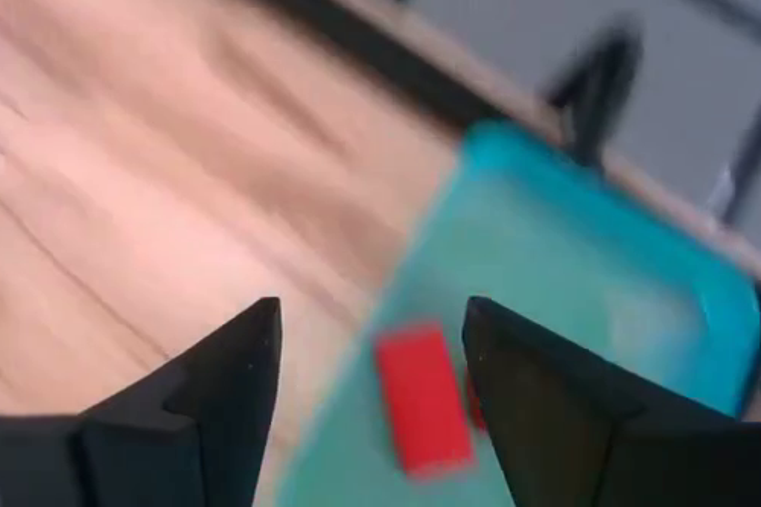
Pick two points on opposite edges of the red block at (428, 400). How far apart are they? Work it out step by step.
Physical size ≈ 3.2 cm
Edge pixels: (388, 410), (459, 393)
Apparent size = √((459 - 388)² + (410 - 393)²) = 73 px
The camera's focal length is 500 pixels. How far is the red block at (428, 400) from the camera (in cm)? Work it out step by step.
Depth = focal length × physical size / apparent size = 500 × 3.2 / 73 = 21.9 cm
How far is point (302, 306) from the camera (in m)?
0.233
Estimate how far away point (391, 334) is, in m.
0.232
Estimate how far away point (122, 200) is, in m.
0.239
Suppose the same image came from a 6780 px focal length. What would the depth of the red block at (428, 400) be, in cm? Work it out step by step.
Depth = focal length × physical size / apparent size = 6780 × 3.2 / 73 = 297.2 cm
